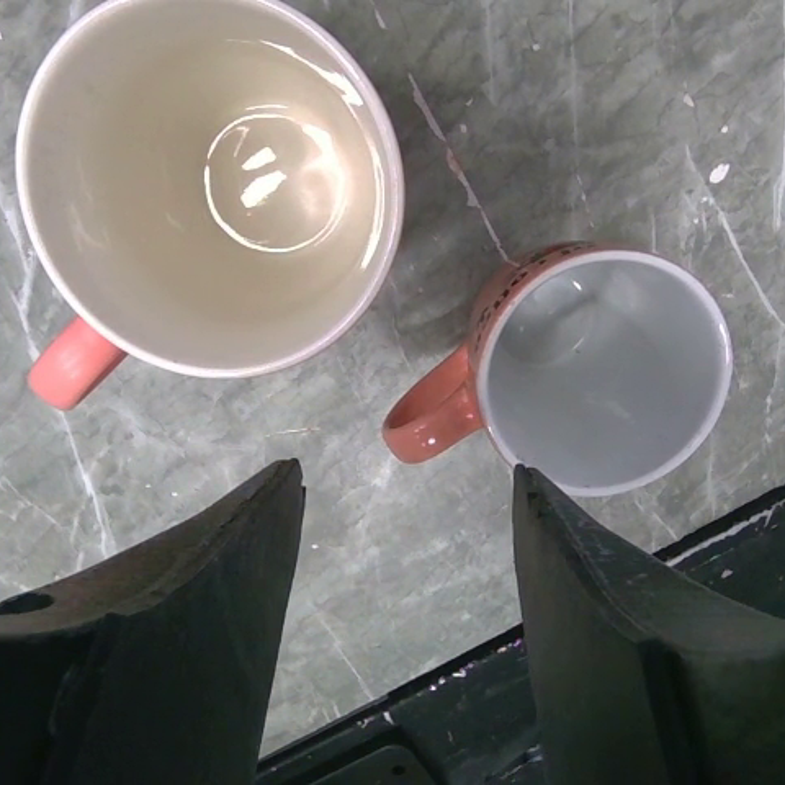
1. I need the distance between the fingertips and the larger mug located at (213, 167). (Unit: inches) Round it.
6 inches
2. Tell me if the tool tip is pointed at the smaller mug located at (587, 367) with no more than 2 inches of miss. Yes or no?
No
3. Give the along-axis distance from the fingertip plane to the smaller mug located at (587, 367). (Unit: inches) Round it.
4 inches
